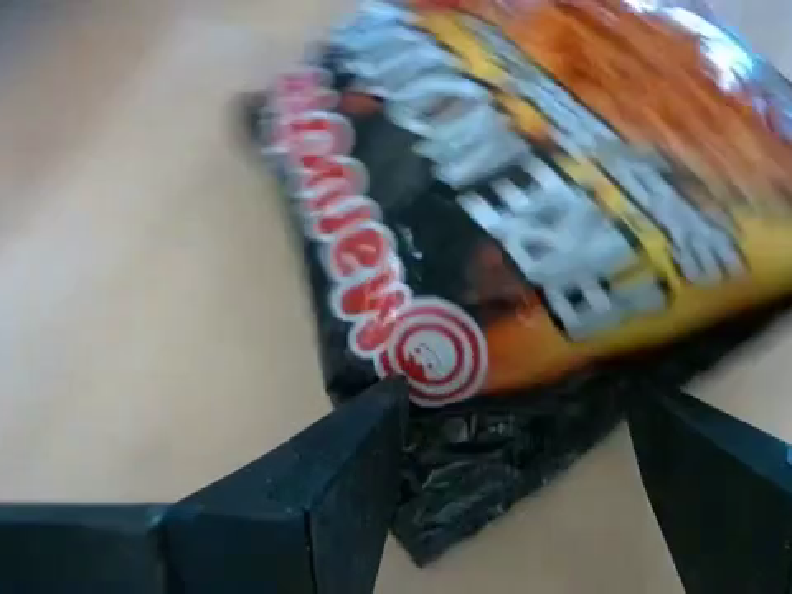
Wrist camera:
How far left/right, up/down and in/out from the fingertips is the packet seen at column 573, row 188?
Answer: Right: 10 millimetres / up: 41 millimetres / forward: 4 millimetres
